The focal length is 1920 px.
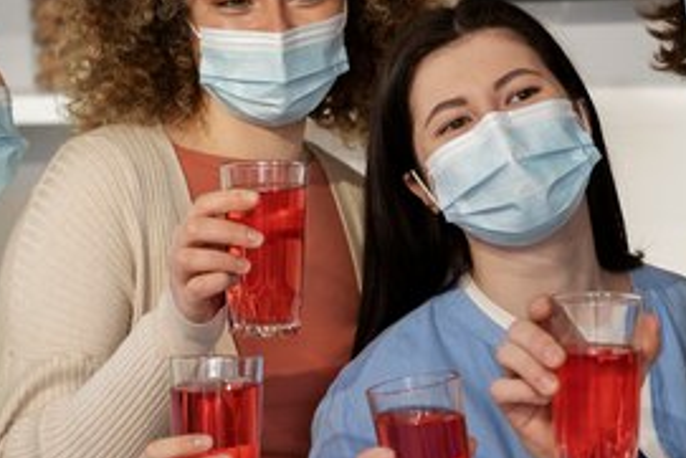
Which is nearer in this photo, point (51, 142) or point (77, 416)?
point (77, 416)

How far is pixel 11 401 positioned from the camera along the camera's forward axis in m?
2.13

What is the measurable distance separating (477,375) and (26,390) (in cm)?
49

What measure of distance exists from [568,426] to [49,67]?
1.99 metres

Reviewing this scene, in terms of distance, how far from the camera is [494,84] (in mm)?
2060

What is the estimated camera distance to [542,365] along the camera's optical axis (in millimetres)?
1759

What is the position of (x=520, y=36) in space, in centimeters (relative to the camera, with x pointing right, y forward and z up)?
(20, 213, 21)

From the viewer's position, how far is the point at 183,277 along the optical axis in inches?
78.9

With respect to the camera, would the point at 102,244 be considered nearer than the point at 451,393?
No

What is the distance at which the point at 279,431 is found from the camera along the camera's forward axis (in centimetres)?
223

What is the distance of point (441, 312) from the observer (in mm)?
2096

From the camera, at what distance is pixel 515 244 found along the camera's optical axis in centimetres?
206

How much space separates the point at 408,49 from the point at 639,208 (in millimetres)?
1412

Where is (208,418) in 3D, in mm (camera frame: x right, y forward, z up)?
(-125, 1811, -178)

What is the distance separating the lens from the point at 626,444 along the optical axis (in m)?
1.74

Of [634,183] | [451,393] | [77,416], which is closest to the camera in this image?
[451,393]

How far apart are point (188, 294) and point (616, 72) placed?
63.2 inches

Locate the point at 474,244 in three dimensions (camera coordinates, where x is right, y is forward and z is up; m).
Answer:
(0.14, 2.11, -0.02)

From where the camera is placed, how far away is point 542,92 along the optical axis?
6.80 feet

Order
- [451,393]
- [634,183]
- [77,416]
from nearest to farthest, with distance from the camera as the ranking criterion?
1. [451,393]
2. [77,416]
3. [634,183]

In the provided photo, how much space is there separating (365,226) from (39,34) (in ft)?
5.25

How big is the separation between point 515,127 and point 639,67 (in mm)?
1446
